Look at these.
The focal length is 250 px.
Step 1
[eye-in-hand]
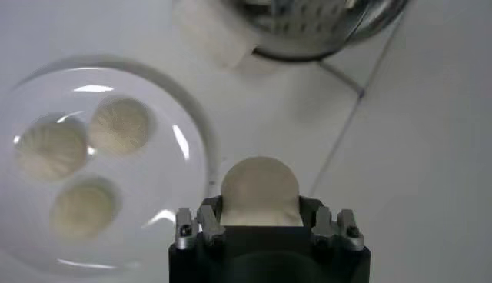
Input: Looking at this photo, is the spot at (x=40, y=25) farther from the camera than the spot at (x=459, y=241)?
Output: No
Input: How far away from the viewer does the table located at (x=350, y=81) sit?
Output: 55.3 cm
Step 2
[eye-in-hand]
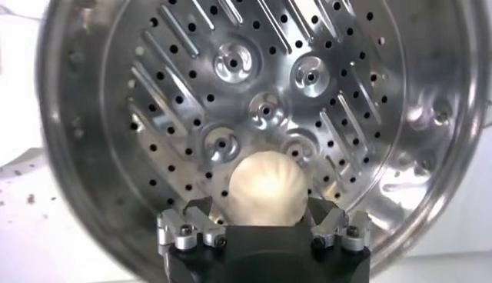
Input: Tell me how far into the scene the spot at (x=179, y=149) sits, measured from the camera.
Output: 23.5 cm
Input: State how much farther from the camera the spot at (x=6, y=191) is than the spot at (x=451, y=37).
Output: 16.9 cm
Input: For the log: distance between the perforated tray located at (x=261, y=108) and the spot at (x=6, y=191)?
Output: 39.4 cm
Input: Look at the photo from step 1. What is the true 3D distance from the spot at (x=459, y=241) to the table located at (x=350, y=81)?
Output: 50.4 cm
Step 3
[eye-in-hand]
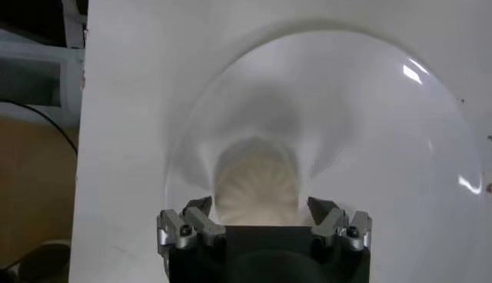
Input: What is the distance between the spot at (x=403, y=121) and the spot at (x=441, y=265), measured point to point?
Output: 16.5 cm
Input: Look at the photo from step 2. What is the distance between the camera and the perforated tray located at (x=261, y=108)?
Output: 23.8 cm
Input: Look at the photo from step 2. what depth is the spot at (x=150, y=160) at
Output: 23.2 cm
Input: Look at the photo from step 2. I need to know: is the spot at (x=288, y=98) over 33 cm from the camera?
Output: No
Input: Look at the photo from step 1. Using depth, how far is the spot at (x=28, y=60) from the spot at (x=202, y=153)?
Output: 29.8 cm
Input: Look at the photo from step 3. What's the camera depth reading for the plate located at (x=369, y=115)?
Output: 26.1 cm
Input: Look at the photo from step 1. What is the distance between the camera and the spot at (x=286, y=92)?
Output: 51.7 cm
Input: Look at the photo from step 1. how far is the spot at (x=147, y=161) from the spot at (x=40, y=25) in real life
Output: 25.6 cm
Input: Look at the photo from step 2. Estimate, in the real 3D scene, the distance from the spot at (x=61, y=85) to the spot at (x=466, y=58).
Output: 28.0 cm
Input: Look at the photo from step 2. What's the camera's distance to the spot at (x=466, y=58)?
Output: 18.7 cm
